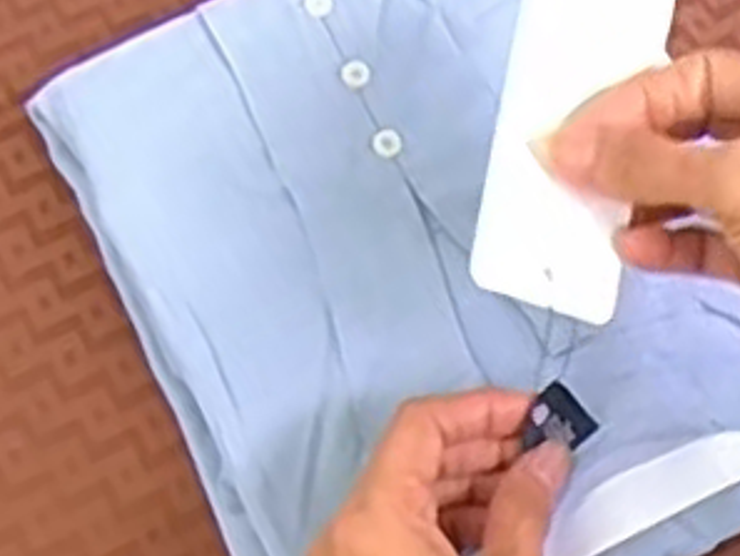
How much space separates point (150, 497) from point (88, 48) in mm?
201

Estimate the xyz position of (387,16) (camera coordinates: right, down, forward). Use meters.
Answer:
(0.007, -0.098, 0.552)

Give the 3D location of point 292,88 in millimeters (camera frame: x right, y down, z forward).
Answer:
(-27, -69, 539)

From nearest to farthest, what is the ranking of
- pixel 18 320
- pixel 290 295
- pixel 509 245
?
pixel 509 245 → pixel 290 295 → pixel 18 320

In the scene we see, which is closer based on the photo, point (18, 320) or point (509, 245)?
point (509, 245)

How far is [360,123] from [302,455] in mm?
124

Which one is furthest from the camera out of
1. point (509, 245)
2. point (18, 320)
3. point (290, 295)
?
point (18, 320)

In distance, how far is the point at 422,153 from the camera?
524 millimetres

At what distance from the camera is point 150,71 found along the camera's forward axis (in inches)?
21.70

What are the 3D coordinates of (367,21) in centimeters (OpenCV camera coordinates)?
(0.0, -9.6, 55.1)

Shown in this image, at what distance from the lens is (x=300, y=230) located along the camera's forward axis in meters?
0.52

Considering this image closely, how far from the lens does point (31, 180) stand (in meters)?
0.59

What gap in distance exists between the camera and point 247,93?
21.28 inches

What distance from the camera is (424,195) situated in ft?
1.69

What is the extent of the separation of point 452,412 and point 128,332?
152mm

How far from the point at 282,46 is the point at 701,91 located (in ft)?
0.61

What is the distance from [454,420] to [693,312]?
0.340 ft

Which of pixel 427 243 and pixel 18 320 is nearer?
pixel 427 243

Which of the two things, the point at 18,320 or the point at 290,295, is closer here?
the point at 290,295

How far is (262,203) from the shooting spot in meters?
0.52

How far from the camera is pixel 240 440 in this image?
490mm

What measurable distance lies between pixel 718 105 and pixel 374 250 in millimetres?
143

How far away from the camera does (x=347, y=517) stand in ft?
1.37
